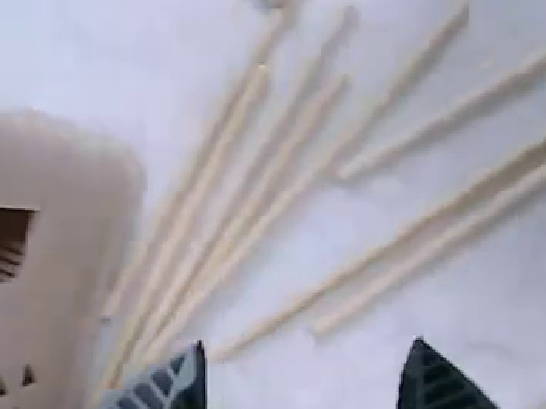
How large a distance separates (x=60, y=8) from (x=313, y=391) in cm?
17.3

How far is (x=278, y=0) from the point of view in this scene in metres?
0.247

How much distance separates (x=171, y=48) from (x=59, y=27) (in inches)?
1.94

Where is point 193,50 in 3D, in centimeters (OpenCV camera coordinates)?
(-2.9, -5.6, 25.5)

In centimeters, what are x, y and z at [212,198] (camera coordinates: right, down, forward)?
(-2.2, -0.2, 24.7)

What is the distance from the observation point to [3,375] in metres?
0.207

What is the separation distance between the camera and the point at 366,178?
0.234m

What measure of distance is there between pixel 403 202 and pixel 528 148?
4.1cm

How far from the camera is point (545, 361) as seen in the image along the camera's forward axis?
21.5 centimetres

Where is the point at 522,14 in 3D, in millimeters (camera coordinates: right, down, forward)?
(78, -59, 225)

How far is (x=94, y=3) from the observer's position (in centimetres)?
26.8

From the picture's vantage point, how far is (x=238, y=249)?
243 mm

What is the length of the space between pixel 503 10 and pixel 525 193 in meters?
0.059

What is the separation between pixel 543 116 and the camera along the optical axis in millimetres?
221

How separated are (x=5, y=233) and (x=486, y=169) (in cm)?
14.7

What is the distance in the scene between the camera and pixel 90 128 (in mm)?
263

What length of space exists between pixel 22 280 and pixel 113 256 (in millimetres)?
50

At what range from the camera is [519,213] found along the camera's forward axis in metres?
0.220
